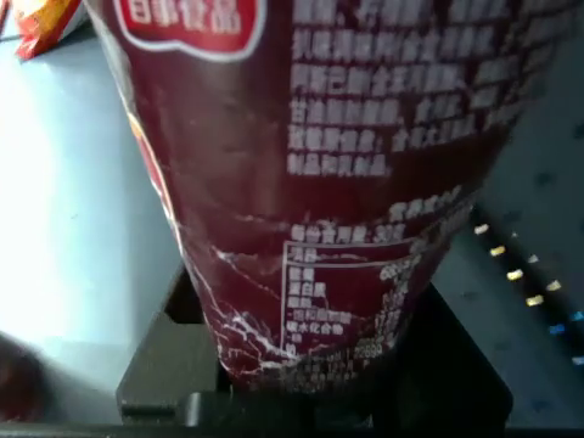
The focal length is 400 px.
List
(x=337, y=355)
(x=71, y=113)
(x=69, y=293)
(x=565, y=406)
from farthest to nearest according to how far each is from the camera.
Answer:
(x=71, y=113)
(x=69, y=293)
(x=565, y=406)
(x=337, y=355)

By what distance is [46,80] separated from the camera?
14.28 inches

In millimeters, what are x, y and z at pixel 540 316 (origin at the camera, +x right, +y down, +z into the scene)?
(106, 42, 180)

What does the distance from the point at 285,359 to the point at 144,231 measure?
0.228 m

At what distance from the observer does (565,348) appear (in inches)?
6.69

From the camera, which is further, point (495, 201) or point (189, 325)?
point (495, 201)

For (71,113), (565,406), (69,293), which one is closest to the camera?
(565,406)

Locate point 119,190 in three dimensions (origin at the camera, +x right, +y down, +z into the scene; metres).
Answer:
(-0.131, -0.022, 0.291)

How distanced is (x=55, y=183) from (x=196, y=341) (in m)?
0.271

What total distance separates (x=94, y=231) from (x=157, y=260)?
0.053 meters

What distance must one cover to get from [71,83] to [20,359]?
27.4 centimetres

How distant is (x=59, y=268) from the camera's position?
24.8 cm

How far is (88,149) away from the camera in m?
0.314

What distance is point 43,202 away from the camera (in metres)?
0.277

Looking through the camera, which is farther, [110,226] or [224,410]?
[110,226]

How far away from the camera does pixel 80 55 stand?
15.46 inches

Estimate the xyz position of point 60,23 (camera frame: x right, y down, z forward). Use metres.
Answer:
(-0.228, -0.193, 0.370)

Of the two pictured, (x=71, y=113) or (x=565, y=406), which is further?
(x=71, y=113)

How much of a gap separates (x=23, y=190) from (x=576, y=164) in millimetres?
334

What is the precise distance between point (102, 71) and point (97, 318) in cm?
26.4

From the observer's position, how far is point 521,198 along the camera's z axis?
0.187m

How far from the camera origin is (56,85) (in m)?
0.360

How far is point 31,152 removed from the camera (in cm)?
30.6
